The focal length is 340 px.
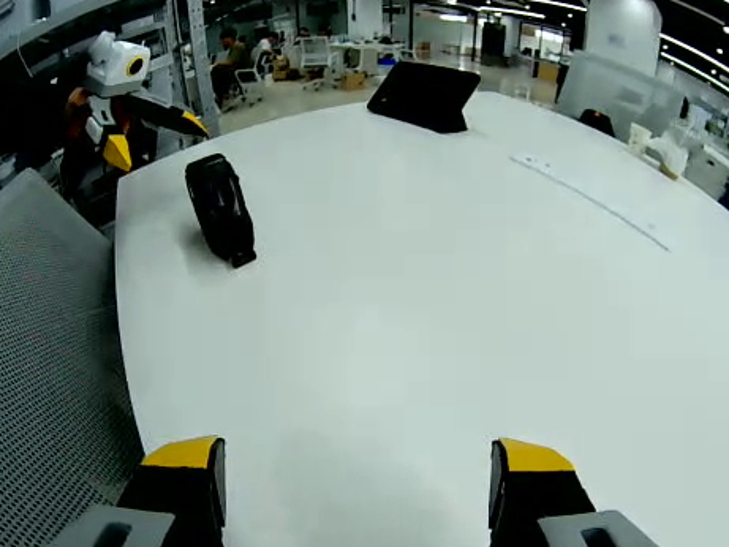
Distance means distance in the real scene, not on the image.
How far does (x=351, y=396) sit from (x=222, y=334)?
0.108 metres

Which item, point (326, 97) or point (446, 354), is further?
point (326, 97)

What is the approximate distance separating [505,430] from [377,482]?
8.2cm

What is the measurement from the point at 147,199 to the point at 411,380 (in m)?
0.430

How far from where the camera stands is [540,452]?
0.082 m

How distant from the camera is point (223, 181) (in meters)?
0.288

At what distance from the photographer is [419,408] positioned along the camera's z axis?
189mm

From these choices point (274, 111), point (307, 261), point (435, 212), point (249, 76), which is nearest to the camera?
point (307, 261)

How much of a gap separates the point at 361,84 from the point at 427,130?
3879 mm

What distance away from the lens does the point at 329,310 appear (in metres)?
0.249

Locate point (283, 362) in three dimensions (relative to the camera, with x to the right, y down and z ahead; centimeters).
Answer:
(-5.4, 6.0, 21.4)

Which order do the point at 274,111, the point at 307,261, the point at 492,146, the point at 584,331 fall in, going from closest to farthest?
the point at 584,331 < the point at 307,261 < the point at 492,146 < the point at 274,111

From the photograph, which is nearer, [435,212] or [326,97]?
[435,212]

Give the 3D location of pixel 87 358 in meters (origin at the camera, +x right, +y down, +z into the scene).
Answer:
(-0.232, 0.071, 0.204)

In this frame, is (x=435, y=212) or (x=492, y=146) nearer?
(x=435, y=212)

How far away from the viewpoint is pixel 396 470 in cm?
16.1

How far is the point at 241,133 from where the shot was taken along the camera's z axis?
0.573 meters

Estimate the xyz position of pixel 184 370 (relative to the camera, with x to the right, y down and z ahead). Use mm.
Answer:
(-127, 69, 206)

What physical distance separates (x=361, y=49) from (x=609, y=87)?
3.900 metres

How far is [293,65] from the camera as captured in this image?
4029mm

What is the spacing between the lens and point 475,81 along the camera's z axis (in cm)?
53.0

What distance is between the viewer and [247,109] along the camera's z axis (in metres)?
3.235

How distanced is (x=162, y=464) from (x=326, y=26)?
6.338 meters
